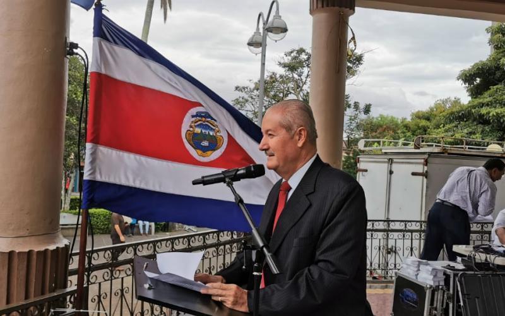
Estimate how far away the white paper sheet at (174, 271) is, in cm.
238.1
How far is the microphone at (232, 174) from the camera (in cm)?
249.0
